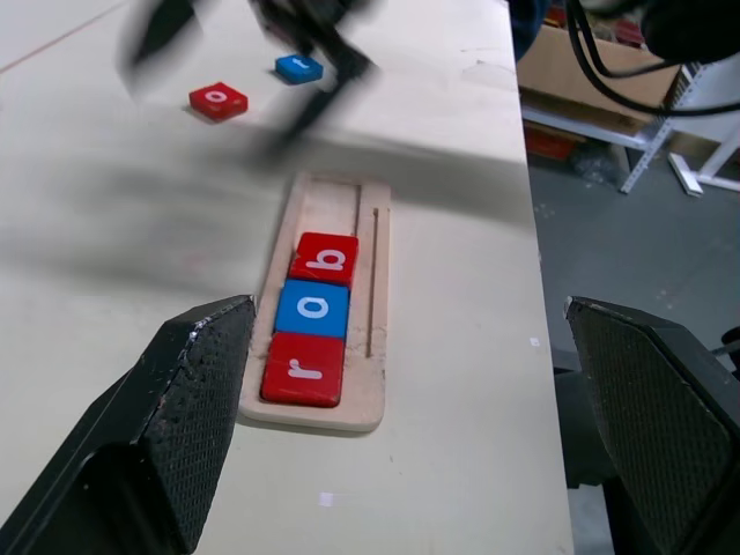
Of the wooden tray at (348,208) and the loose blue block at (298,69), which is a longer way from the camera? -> The loose blue block
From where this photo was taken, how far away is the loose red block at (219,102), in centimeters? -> 31.7 cm
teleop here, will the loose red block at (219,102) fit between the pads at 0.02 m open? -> No
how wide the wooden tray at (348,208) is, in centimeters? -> 6.2 cm
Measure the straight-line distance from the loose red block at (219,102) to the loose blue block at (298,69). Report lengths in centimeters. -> 8.7 cm
